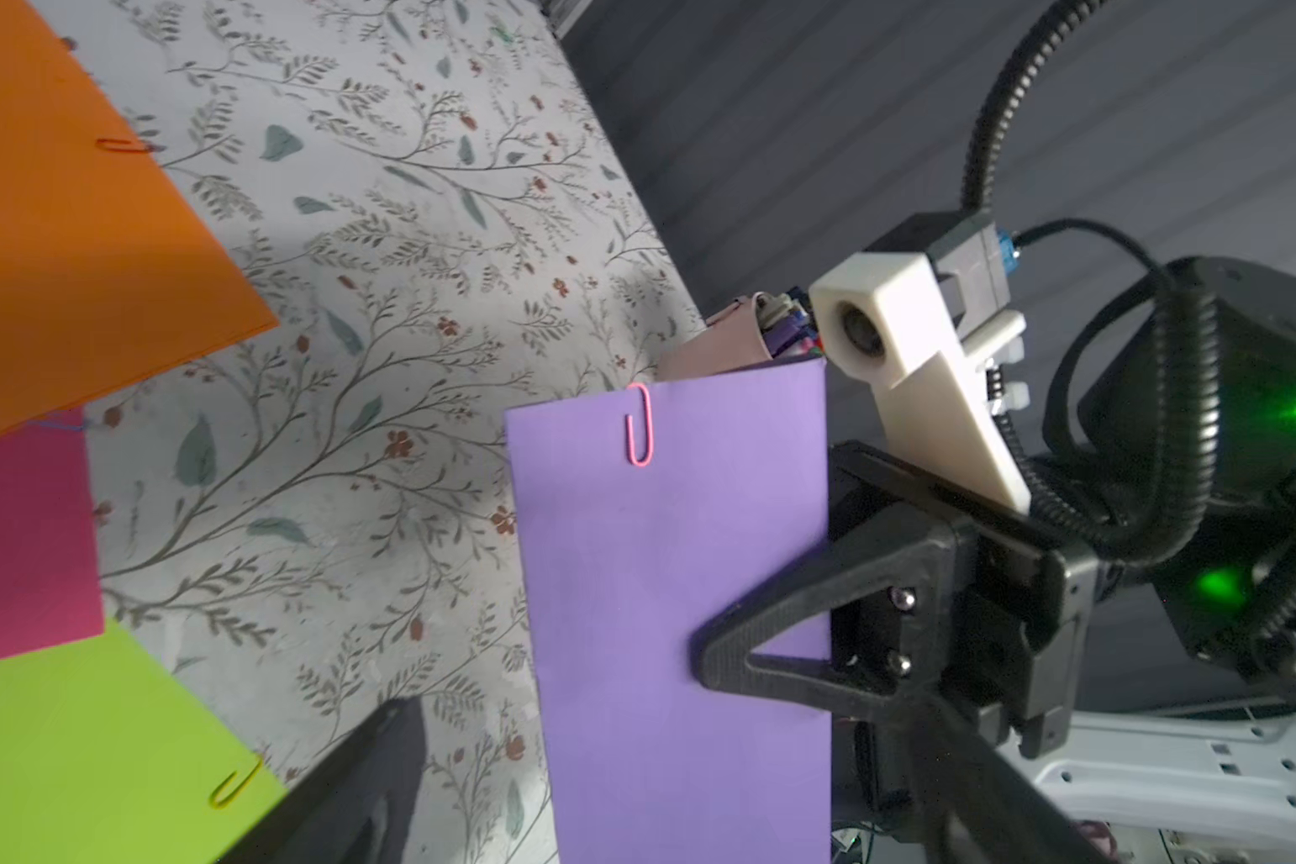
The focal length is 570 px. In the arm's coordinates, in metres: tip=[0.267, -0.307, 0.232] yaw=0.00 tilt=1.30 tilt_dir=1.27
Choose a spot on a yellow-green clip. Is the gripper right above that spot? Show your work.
Yellow-green clip: at (234, 786)
Where the gripper would land: (227, 828)
Error right in the image: about -0.003 m
Error up in the image: about 0.012 m
Image right, in the arm's axes = (cos(yaw), sin(yaw)) = (cos(0.00), sin(0.00)) = (1.000, 0.000)
Image up, in the arm's axes = (-sin(yaw), cos(yaw)) = (0.000, 1.000)
Move = error right * image right + error up * image up = -0.003 * (1.000, 0.000) + 0.012 * (0.000, 1.000) = (-0.003, 0.012) m
Goal = tip + move = (0.267, -0.307) + (-0.003, 0.012) = (0.264, -0.295) m
Distance to move = sqrt((-0.003)^2 + 0.012^2) = 0.012 m
Lined up (within 0.02 m)? 0.012 < 0.02, so yes
